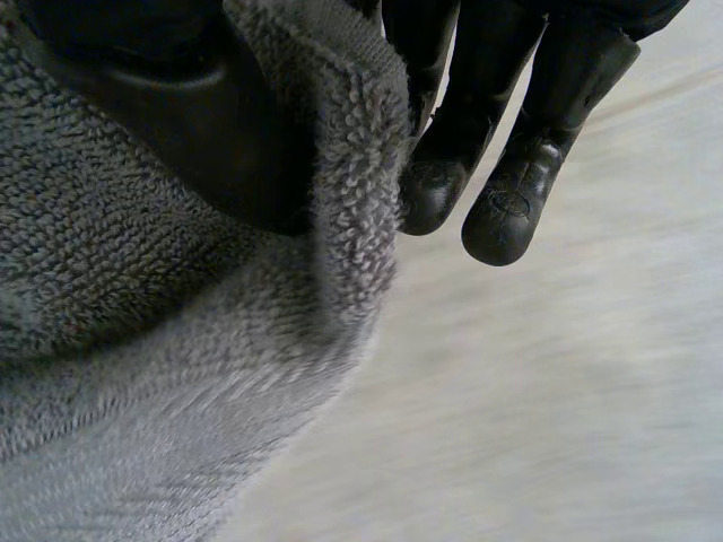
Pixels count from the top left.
the point at (599, 316) z-depth (mm) ... 491
depth reading for the point at (598, 232) (mm) ... 499
the point at (629, 370) depth from viewpoint (mm) ... 480
depth at the point at (409, 335) (mm) ... 506
Distance (the point at (540, 404), the point at (409, 335)) (mm) ... 160
depth reading for the point at (540, 404) (mm) ... 484
